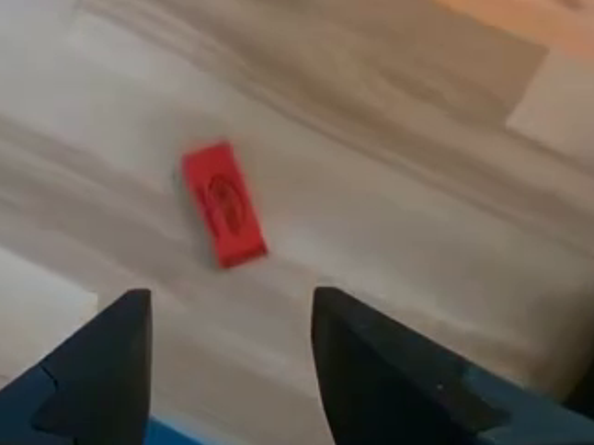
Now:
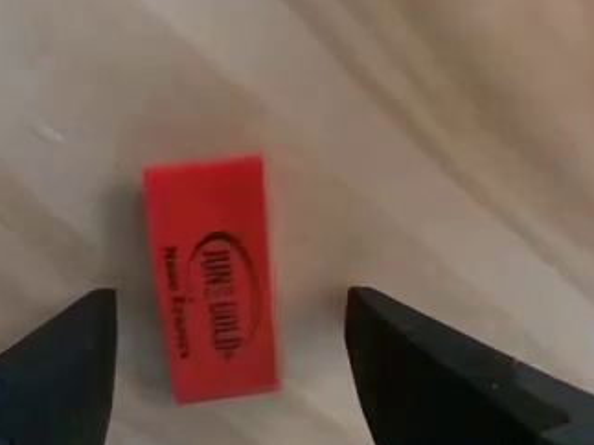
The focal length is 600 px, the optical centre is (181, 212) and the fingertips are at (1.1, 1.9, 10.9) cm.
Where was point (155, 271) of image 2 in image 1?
[195, 199]
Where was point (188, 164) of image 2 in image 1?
[199, 150]
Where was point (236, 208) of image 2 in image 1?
[222, 164]
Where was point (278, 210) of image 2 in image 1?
[246, 166]
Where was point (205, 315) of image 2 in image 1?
[221, 215]
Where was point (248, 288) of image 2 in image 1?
[236, 199]
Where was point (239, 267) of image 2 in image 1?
[231, 191]
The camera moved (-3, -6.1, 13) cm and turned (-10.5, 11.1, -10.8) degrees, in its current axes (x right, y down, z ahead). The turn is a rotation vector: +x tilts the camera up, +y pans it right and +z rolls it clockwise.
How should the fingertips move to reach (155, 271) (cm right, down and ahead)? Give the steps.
Match in image 1: (195, 199)
Lens distortion: small
Corrected for the turn = (195, 199) rotated by (10.5, -11.1, 10.8) degrees = (90, 78)
Parallax in y = 78 − 271 = -193 px
Pixels from centre = 78 − 212 = -134 px
Depth = (focal length × move down − pixels from centre × move ahead) ÷ parallax = (600 × (-6.1) − (-134) × 13) ÷ (-193) = (-3660 − (-1742)) ÷ (-193) = -1918 ÷ (-193) = 9.9 cm
Right of the camera = (x − centre x) × depth ÷ focal length = (155 − 181) × 9.9 ÷ 600 = -0.4 cm
Down from the camera = (y − centre y) × depth ÷ focal length = (271 − 212) × 9.9 ÷ 600 = 1.0 cm
From the fingertips = (right, down, depth) − fingertips = (-0.4, 1.0, 9.9) − (1.1, 1.9, 10.9) = (-1.5, -0.9, -1.0) cm
If I closed now, would that point be between the fingertips? maybe
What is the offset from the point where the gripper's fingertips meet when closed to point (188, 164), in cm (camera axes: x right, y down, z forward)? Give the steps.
Match in image 1: (199, 150)
Lens distortion: small
Corrected for the turn = (199, 150) rotated by (10.5, -11.1, 10.8) degrees = (103, 28)
Parallax in y = 28 − 164 = -136 px
Pixels from centre = 28 − 212 = -184 px
Depth = (focal length × move down − pixels from centre × move ahead) ÷ parallax = (600 × (-6.1) − (-184) × 13) ÷ (-136) = (-3660 − (-2392)) ÷ (-136) = -1268 ÷ (-136) = 9.3 cm
Right of the camera = (x − centre x) × depth ÷ focal length = (188 − 181) × 9.3 ÷ 600 = 0.1 cm
Down from the camera = (y − centre y) × depth ÷ focal length = (164 − 212) × 9.3 ÷ 600 = -0.7 cm
From the fingertips = (right, down, depth) − fingertips = (0.1, -0.7, 9.3) − (1.1, 1.9, 10.9) = (-1.0, -2.6, -1.6) cm
If I closed now, would that point be between the fingertips? no
